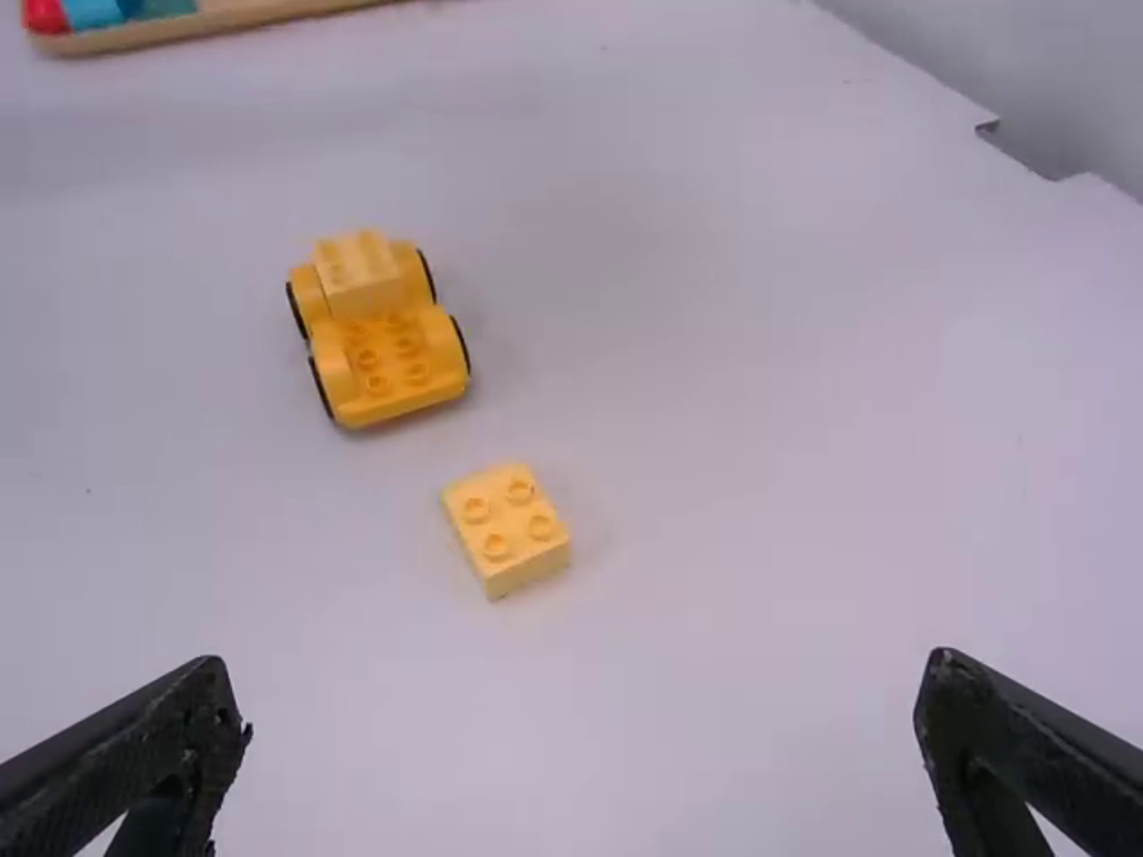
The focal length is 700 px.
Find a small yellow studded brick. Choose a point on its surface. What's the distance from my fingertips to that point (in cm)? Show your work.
Where the fingertips would meet: pixel (578, 693), depth ≈ 9.5 cm
Small yellow studded brick: pixel (513, 536), depth ≈ 23.6 cm
Ahead = object depth - fingertip depth = 23.6 - 9.5 = 14.1 cm
Right of the fingertips ≈ -2.1 cm
Down from the fingertips ≈ -0.1 cm
Straight-line distance = √(ahead² + right² + down²) = √(14.1² + (-2.1)² + (-0.1)²) = 14.3 cm
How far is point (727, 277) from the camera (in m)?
0.348
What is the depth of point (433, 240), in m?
0.357
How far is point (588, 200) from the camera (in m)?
0.381
